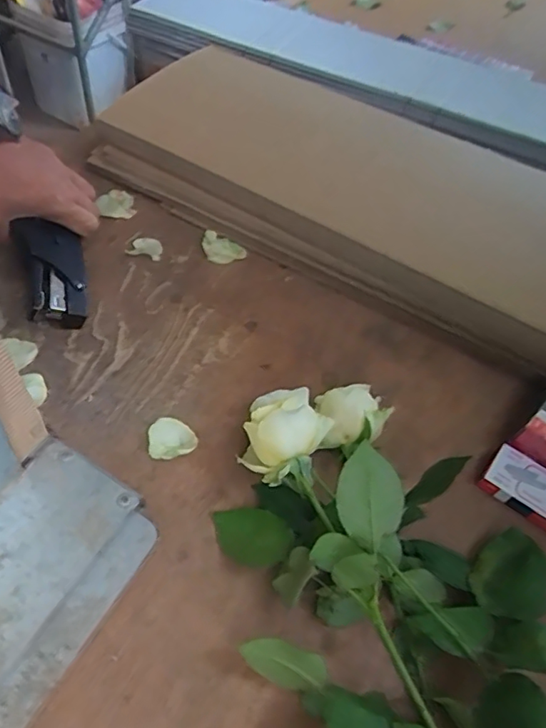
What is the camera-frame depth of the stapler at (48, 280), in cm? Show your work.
Edges: (44, 219), (57, 326)
True size across the line of sight ~ 9.3 cm
Size in the image = sqrt((57 - 44)**2 + (326 - 219)**2) = 108 px
Focal length ~ 560 px
Distance = focal length * true size / size in the image = 560 * 9.3 / 108 = 48.2 cm
